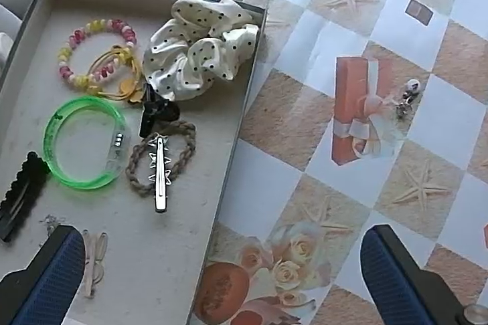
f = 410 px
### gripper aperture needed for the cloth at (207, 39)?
3.7 inches.

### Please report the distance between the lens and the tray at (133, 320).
11.7 inches.

